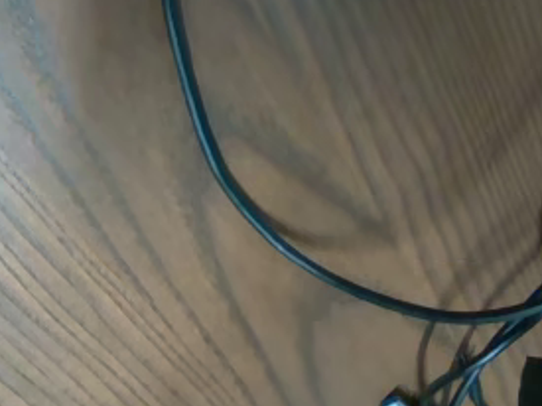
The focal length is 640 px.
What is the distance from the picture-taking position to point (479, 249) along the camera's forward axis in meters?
0.306

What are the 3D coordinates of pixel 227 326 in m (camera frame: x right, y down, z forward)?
(-0.018, 0.051, 0.266)

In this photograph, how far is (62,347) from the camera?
0.789 ft

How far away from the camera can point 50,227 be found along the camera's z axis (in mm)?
221

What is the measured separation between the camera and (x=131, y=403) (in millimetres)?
262

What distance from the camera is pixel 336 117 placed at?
0.816 feet

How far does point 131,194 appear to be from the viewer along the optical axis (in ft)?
0.748

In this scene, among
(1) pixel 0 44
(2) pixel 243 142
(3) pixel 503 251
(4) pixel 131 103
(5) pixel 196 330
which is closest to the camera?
(1) pixel 0 44

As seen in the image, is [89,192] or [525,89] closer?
[89,192]

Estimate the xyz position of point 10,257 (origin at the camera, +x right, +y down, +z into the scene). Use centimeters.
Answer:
(-9.1, 1.9, 21.9)

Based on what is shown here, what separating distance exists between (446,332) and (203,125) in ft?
0.549

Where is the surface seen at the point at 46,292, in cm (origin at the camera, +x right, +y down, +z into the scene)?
(-8.2, 3.3, 22.9)

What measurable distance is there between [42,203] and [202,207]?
0.058 m

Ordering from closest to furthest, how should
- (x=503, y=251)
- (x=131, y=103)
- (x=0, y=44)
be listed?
(x=0, y=44)
(x=131, y=103)
(x=503, y=251)

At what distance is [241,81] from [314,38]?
3.2 centimetres

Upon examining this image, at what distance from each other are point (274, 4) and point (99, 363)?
15.1 cm

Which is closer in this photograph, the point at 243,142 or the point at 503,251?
the point at 243,142

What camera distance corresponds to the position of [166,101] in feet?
0.722

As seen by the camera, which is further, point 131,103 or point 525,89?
point 525,89

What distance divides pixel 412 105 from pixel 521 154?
0.218 ft

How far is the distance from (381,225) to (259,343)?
72 millimetres

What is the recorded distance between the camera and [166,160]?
22.8cm

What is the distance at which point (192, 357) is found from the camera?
26.5 cm
